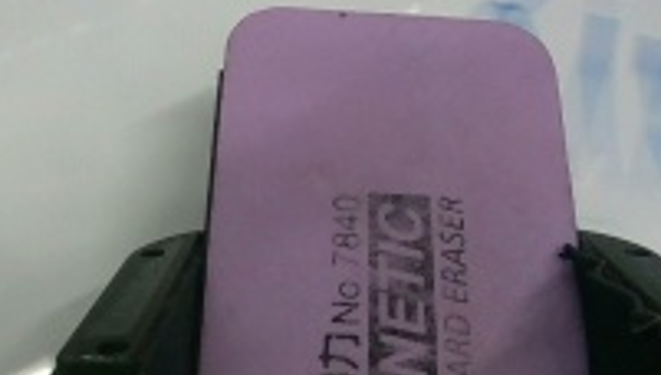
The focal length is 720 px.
Query: Estimate depth: pixel <406, 143>. Report lengths in inches.
Result: 3.7
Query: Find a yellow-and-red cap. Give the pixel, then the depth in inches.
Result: not in frame
Query: Quick check: how far is the purple whiteboard eraser at pixel <396, 330> from pixel <330, 271> in inches?
Result: 0.4
Query: Work out how far pixel <353, 370> is from the camera's viewpoint. Report lengths in inches.
Result: 3.2
